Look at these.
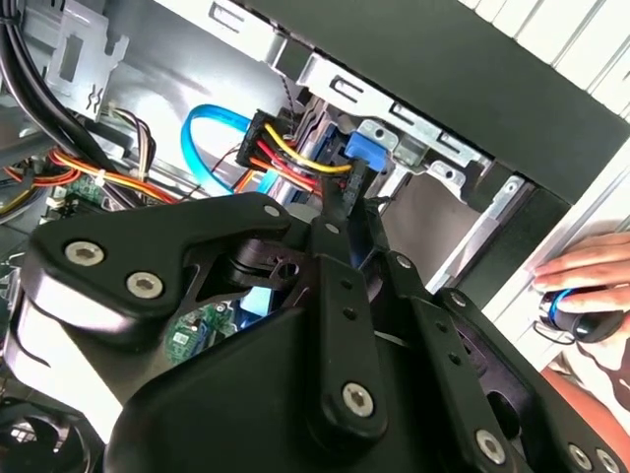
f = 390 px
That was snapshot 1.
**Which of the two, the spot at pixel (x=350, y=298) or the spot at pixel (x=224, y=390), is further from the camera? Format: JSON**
{"result": "spot at pixel (x=350, y=298)"}

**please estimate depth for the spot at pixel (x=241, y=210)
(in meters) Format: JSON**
{"result_m": 0.105}

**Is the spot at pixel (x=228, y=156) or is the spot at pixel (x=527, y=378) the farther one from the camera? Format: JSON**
{"result": "spot at pixel (x=228, y=156)"}

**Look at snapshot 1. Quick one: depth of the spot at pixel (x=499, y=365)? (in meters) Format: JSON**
{"result_m": 0.100}

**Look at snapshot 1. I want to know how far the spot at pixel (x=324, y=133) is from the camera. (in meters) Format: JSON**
{"result_m": 0.172}

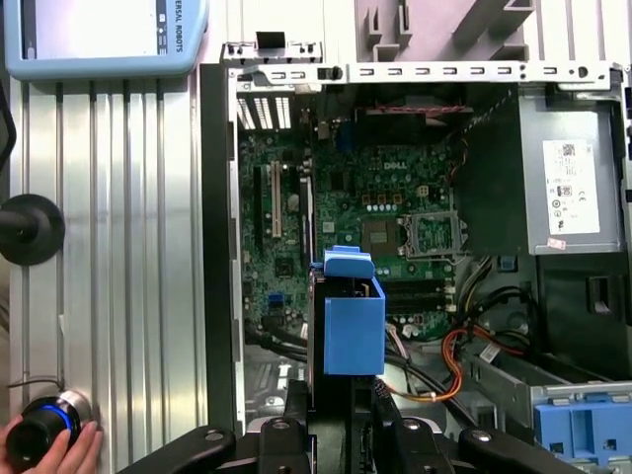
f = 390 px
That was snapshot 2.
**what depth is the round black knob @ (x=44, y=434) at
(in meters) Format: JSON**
{"result_m": 0.399}

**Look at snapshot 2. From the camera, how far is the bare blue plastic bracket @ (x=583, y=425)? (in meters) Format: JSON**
{"result_m": 0.301}

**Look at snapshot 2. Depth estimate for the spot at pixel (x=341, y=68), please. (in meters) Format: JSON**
{"result_m": 0.302}

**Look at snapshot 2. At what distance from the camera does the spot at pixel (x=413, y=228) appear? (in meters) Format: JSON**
{"result_m": 0.450}

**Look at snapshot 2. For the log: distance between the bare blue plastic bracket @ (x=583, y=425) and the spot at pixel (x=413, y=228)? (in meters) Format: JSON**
{"result_m": 0.238}

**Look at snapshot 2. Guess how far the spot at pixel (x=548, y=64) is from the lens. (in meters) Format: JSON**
{"result_m": 0.309}

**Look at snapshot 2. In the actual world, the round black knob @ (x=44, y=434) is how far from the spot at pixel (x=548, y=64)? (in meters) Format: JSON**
{"result_m": 0.585}

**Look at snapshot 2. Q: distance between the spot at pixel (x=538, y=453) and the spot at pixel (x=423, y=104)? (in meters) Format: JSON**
{"result_m": 0.276}

